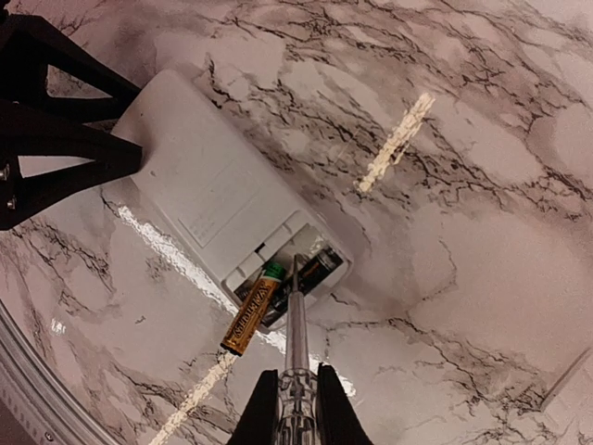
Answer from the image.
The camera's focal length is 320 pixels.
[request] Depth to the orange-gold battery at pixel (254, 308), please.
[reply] Seen from the camera, the orange-gold battery at pixel (254, 308) lies at a depth of 0.127 metres.
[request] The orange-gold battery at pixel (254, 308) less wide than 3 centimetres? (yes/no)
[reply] Yes
